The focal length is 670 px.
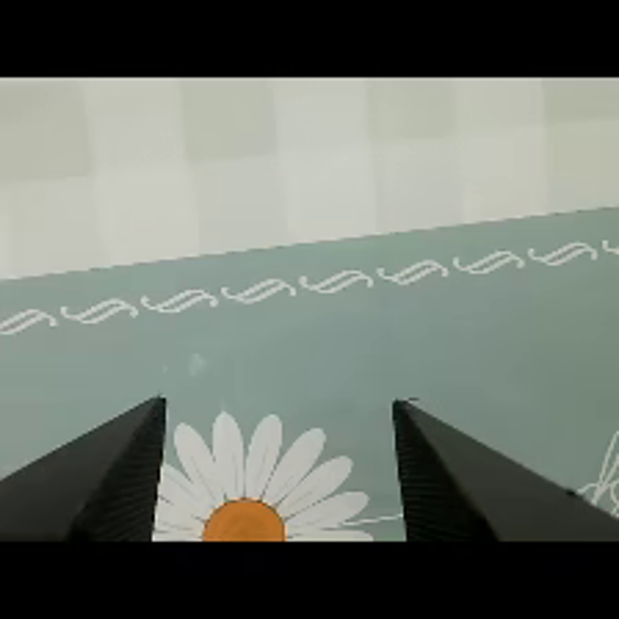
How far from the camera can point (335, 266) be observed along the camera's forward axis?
0.29 metres

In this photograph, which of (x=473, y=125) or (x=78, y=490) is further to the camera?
(x=473, y=125)

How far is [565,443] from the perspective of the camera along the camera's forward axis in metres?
0.32

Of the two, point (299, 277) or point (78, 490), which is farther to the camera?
point (299, 277)

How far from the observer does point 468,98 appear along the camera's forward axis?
0.934 feet

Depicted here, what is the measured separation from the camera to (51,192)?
275 millimetres

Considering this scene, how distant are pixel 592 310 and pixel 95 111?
0.24 meters

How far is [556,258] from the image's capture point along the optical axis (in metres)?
0.30

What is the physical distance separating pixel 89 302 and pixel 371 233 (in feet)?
0.41

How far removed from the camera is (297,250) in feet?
0.95

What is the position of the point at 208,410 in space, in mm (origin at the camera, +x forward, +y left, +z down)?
(295, 35, 40)

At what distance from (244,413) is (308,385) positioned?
0.102 ft

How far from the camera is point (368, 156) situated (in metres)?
0.28

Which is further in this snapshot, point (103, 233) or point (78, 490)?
point (103, 233)

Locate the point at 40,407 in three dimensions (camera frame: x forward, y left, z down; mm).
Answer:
(289, 108, 38)

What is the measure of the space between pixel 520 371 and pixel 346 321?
0.09 m

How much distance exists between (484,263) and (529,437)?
8.6 centimetres

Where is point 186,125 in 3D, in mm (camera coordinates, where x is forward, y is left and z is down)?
(276, 42, -81)

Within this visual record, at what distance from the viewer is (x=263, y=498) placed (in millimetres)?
302

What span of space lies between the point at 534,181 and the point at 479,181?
2.5cm

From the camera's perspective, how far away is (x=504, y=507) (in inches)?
3.12
